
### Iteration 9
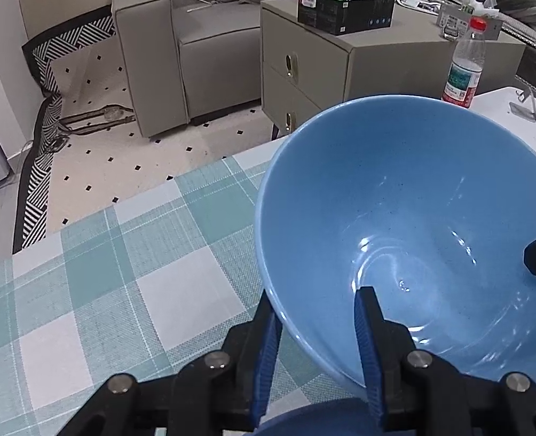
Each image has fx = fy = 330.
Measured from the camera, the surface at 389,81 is 58.6 cm away.
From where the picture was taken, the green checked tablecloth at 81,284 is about 27.8 cm away.

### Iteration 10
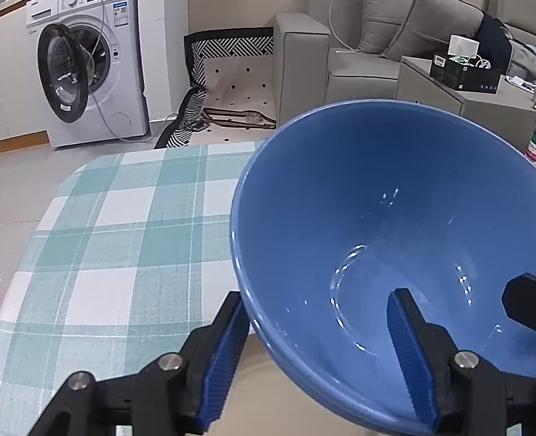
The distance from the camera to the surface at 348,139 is 17.3 cm.
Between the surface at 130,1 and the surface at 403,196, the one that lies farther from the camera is the surface at 130,1.
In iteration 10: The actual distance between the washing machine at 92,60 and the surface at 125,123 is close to 37.2 cm.
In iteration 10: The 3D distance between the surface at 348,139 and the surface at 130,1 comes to 146.2 cm.
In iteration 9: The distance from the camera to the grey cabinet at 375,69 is 55.4 cm.
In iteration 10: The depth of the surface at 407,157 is 18.0 cm.
